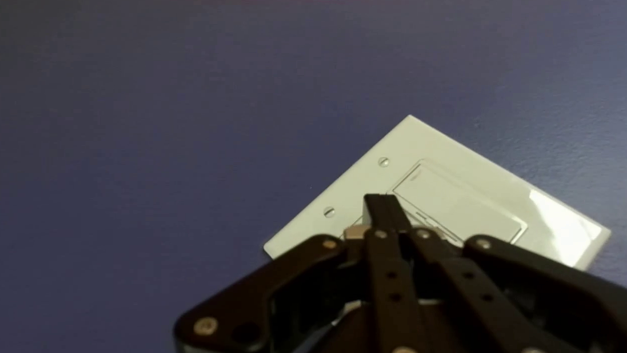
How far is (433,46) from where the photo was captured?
0.916 ft

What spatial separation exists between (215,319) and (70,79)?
1.207ft

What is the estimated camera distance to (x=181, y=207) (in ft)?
0.78

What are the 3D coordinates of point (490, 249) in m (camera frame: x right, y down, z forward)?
(0.056, 0.023, 0.116)

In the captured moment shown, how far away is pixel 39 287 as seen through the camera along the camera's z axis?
22.6cm

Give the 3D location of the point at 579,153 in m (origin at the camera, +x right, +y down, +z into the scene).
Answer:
(0.147, -0.013, 0.202)

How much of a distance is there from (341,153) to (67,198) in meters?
0.20

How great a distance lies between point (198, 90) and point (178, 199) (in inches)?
4.34

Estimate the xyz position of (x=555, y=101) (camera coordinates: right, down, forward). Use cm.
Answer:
(14.9, -4.6, 22.5)

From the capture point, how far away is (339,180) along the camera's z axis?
22.2 cm

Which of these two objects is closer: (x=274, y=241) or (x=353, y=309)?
(x=353, y=309)

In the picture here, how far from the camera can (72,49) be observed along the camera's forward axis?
1.292 feet

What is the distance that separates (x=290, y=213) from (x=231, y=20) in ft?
0.80

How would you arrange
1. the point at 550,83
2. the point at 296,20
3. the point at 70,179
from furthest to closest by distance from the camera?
the point at 296,20 > the point at 70,179 > the point at 550,83

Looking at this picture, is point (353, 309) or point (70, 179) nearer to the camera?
point (353, 309)

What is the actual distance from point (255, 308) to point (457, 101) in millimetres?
204

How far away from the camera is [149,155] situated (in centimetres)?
27.3

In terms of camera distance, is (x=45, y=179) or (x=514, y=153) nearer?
(x=514, y=153)

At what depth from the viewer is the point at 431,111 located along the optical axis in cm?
24.1

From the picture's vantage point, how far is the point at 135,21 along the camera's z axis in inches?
16.07

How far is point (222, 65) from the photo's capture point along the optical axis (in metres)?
0.32

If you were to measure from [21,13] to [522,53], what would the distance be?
577 mm

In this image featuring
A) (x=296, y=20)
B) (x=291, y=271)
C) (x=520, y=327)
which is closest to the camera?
(x=520, y=327)
